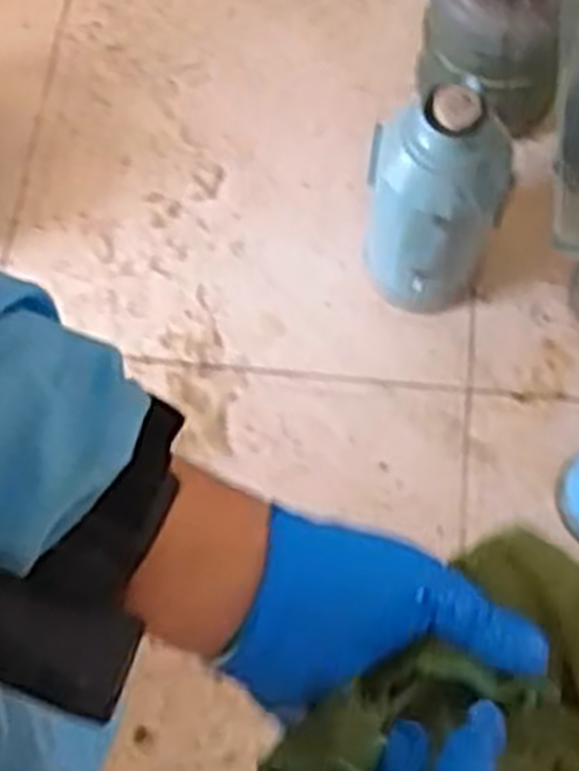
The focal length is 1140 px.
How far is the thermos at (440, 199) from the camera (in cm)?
130.2
